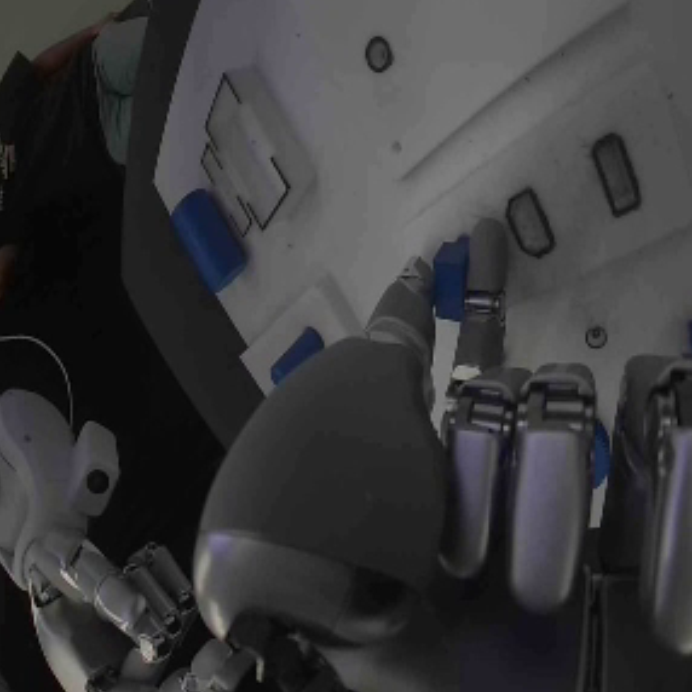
**Guess how far the surface at 248,44 is from the lens. Report lengths in meters. No need to be exact.**
Estimated at 0.16 m.

**Given 0.03 m, is the surface at 654,131 nearer the camera than that?**
No.

**Where along the depth axis is the surface at 228,414, counting from the camera? Report lengths in meters. No need to be exact.**
That's 0.47 m.

**Looking at this photo, would you say the surface at 228,354 is nearer to the camera than the surface at 487,15?**
No.

**Given the surface at 642,139 and the surface at 320,44, return the one closer to the camera.**
the surface at 642,139

